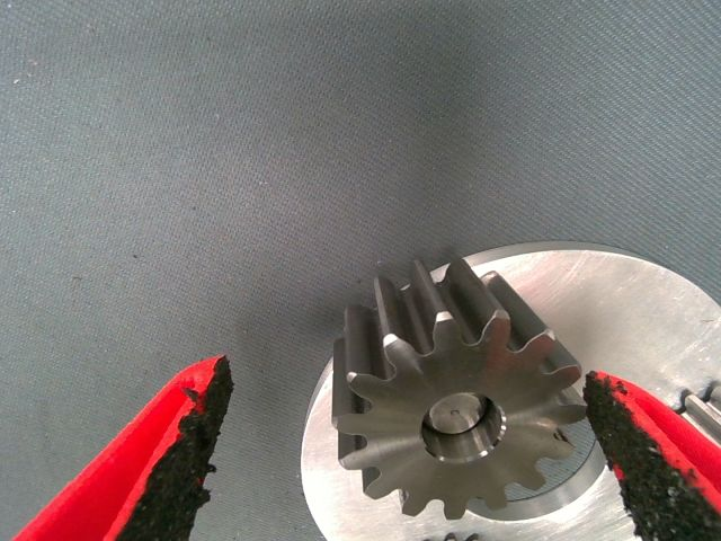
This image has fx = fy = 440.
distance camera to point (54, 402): 12.5 centimetres
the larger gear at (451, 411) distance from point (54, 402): 11.2 centimetres
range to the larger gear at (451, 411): 9.0 centimetres
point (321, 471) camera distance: 13.2 centimetres
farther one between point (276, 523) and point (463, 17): point (276, 523)
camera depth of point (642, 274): 11.4 centimetres
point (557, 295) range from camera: 11.6 centimetres
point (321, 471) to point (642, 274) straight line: 10.6 centimetres
